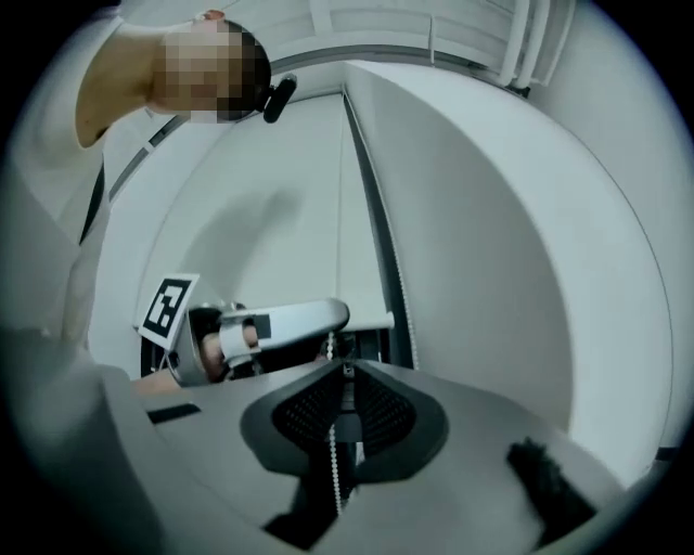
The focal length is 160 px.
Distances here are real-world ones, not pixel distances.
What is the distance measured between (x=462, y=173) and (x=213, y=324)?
8.52 inches

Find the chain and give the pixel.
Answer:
(331,347)

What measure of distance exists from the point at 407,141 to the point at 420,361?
0.924ft

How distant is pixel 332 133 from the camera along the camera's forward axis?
1.453 feet

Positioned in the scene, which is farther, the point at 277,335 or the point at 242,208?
the point at 242,208

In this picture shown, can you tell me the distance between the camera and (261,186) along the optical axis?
1.208 ft

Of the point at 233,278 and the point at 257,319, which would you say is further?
the point at 233,278

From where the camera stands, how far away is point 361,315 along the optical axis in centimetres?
22.1

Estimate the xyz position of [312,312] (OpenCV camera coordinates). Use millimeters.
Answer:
(-28, 28, 127)

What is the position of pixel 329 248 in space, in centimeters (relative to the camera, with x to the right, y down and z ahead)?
(-3.3, -4.9, 28.0)

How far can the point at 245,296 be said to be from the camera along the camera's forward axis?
0.263 metres

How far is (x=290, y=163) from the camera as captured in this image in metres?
0.394

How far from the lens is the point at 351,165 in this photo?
36.1 cm

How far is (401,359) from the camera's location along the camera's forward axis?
0.735ft

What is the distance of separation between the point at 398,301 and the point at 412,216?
132 millimetres

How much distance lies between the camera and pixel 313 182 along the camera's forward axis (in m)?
0.348

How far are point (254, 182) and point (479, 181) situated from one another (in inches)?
19.85

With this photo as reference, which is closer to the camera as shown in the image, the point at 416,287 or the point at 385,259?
the point at 416,287
